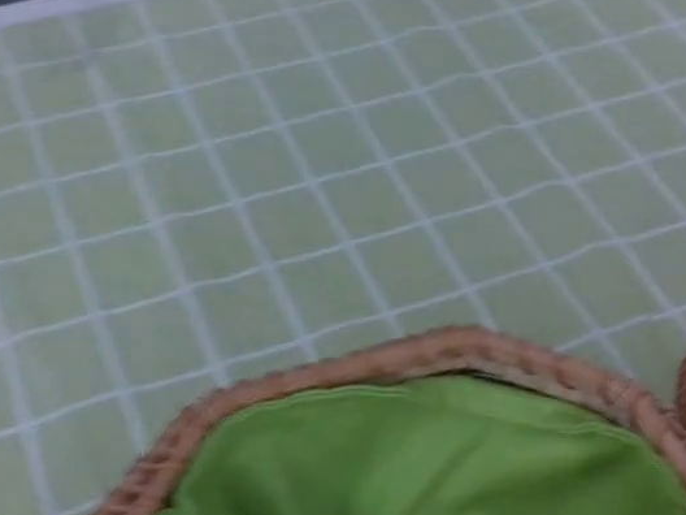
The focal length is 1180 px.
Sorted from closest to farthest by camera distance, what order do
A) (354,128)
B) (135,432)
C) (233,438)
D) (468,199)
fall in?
(233,438), (135,432), (468,199), (354,128)

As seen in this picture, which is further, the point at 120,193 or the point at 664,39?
the point at 664,39

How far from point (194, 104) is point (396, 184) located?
4.81 inches

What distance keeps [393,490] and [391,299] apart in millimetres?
170

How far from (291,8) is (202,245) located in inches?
7.96

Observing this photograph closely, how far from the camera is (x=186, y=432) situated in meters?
0.315

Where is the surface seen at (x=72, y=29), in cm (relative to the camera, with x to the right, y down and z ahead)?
(-15.1, -12.7, 67.6)

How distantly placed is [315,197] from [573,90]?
159 millimetres

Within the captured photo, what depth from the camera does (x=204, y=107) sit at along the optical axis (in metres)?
0.621

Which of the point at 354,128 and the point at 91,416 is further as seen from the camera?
the point at 354,128

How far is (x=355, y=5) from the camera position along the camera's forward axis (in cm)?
69.1

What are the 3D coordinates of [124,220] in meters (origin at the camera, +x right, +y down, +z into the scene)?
(-0.103, -0.017, 0.558)

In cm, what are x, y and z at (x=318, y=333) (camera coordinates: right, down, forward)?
(-1.0, 3.3, 50.3)

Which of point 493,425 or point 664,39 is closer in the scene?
point 493,425

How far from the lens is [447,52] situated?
0.655 metres

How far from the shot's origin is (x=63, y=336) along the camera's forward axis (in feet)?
1.650

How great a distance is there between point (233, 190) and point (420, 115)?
0.361 feet

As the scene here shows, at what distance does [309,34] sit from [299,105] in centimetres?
6.6

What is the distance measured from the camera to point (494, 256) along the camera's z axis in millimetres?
537

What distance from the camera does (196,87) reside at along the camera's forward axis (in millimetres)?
634

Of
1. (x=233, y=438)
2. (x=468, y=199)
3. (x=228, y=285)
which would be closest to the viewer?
(x=233, y=438)

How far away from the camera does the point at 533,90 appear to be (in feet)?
2.064

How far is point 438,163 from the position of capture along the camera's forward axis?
58.6cm
